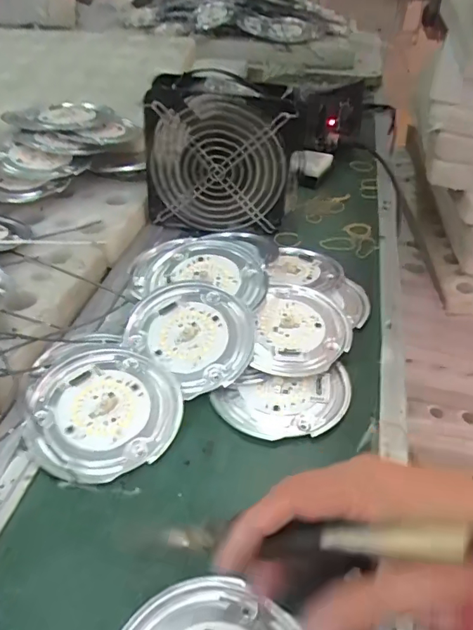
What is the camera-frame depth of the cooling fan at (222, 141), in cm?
53.2
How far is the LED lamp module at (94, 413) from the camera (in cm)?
35.5
